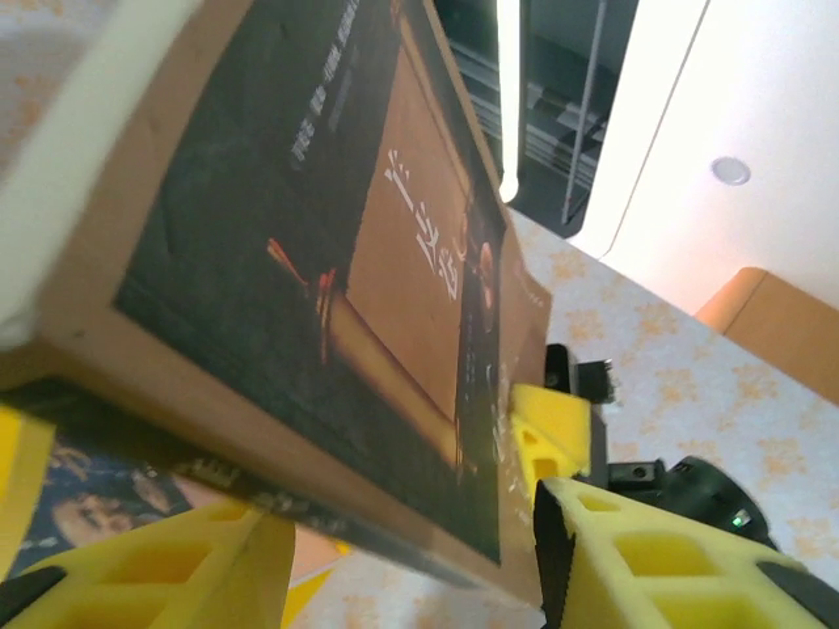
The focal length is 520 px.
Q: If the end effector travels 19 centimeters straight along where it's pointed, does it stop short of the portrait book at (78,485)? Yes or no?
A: no
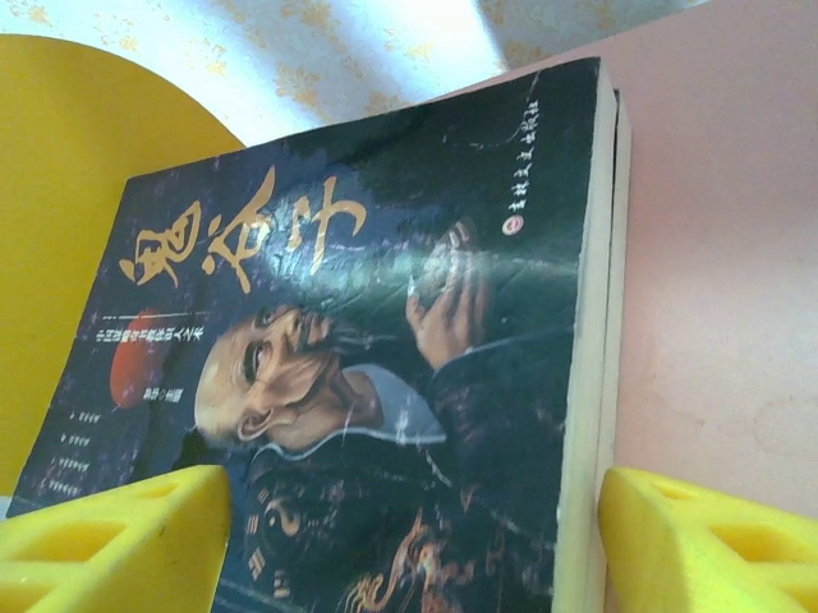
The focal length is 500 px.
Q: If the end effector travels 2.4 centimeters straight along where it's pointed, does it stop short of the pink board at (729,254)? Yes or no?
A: yes
